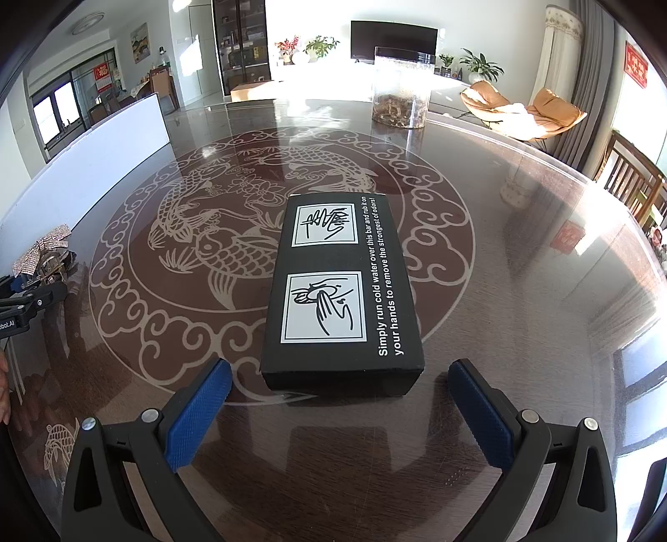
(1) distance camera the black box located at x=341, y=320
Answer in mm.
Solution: Around 95 mm.
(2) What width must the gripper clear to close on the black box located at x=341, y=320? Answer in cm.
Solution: Around 5.8 cm.
